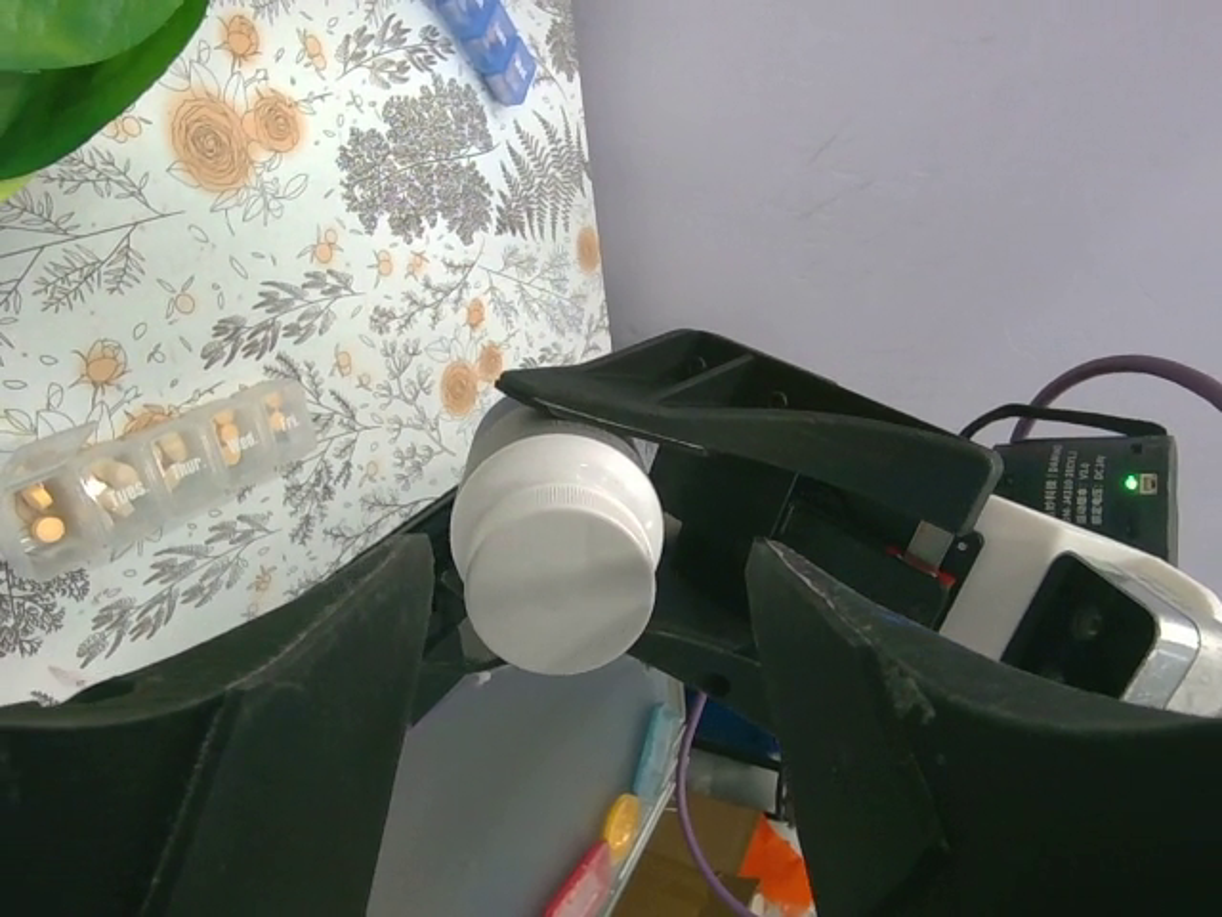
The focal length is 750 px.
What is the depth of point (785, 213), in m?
0.64
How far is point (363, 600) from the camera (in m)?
0.11
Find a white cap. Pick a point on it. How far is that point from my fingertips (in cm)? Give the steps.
Where the fingertips would meet: pixel (589, 556), depth: about 14.9 cm
White cap: pixel (558, 514), depth: about 14.7 cm
Ahead = object depth - fingertip depth = 14.7 - 14.9 = -0.2 cm
Right of the fingertips: about -0.6 cm
Down from the fingertips: about -0.8 cm
Distance = sqrt(ahead^2 + right^2 + down^2) = sqrt((-0.2)^2 + (-0.6)^2 + (-0.8)^2) = 1.0 cm
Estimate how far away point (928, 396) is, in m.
0.65
